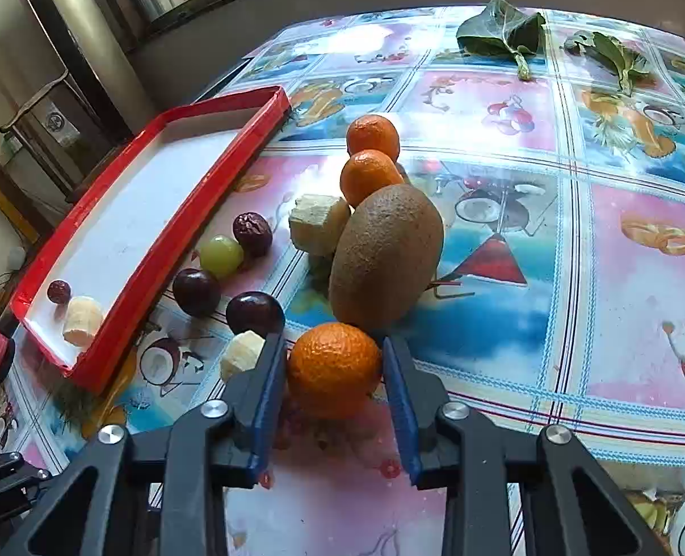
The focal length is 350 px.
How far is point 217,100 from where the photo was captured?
1.028 ft

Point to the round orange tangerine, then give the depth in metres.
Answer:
[334, 370], 0.110 metres

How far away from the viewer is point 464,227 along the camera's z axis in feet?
0.549

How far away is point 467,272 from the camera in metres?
0.153

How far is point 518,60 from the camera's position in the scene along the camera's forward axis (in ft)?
0.817

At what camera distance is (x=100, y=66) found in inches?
46.33

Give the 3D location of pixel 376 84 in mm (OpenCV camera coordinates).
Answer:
(33, -179, 289)

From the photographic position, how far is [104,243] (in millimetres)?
261

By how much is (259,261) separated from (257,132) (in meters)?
0.121

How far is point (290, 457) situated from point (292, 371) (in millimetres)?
42

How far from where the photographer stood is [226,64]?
4.390ft

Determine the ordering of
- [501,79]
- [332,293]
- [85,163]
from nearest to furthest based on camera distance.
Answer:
[332,293] < [501,79] < [85,163]

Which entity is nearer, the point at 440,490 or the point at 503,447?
the point at 503,447

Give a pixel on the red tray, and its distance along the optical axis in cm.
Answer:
[200,201], 21.1 cm

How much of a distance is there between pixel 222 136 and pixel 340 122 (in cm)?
12.6

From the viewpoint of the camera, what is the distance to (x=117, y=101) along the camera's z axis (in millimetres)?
1331

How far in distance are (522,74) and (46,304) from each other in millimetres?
481

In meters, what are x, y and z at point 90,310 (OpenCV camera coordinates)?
(-0.163, 0.023, 0.183)

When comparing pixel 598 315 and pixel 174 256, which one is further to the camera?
pixel 174 256
